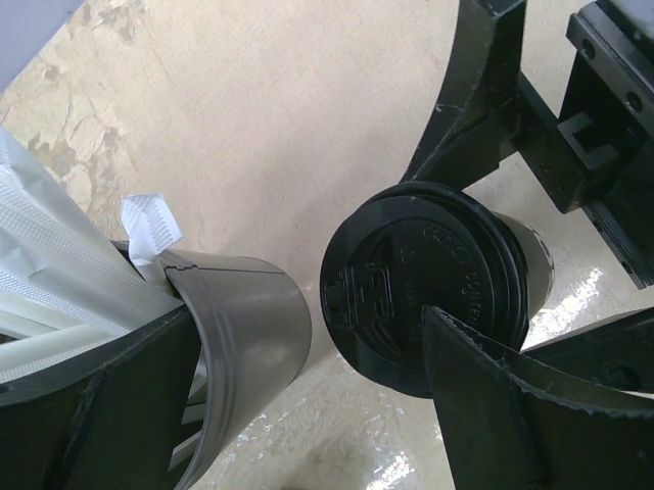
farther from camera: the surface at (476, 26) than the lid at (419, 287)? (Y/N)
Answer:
N
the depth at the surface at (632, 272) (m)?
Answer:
Approx. 0.157m
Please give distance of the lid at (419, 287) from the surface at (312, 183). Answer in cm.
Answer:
Approx. 15.7cm
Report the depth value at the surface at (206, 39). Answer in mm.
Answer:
Approx. 311mm
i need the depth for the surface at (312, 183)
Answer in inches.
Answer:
Approx. 11.4in
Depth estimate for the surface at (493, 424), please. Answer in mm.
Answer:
Approx. 86mm
